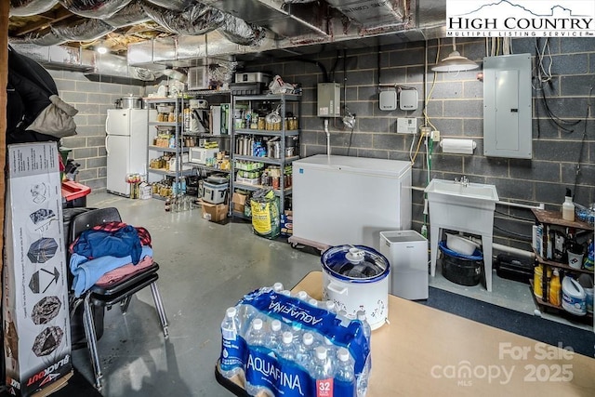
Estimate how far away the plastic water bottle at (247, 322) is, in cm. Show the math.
Opposite edges: (248, 304), (245, 337)
Real size ≈ 9.7 cm
Size in the image = sqrt((248 - 245)^2 + (337 - 304)^2) = 33 px
Focal length ≈ 330 px
Depth = focal length * real size / size in the image = 330 * 9.7 / 33 = 97.0 cm
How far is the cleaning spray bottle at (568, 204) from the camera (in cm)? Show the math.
Opposite edges: (568, 188), (568, 221)
Real size ≈ 25.9 cm
Size in the image = 221 - 188 = 33 px
Depth = focal length * real size / size in the image = 330 * 25.9 / 33 = 259.0 cm
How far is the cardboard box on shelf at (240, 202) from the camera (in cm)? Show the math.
Opposite edges: (240, 191), (240, 213)
Real size ≈ 32.6 cm
Size in the image = 213 - 191 = 22 px
Depth = focal length * real size / size in the image = 330 * 32.6 / 22 = 489.0 cm
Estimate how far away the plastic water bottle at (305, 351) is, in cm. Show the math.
Opposite edges: (309, 331), (303, 369)
Real size ≈ 9.9 cm
Size in the image = sqrt((309 - 303)^2 + (369 - 331)^2) = 38 px
Depth = focal length * real size / size in the image = 330 * 9.9 / 38 = 86.0 cm
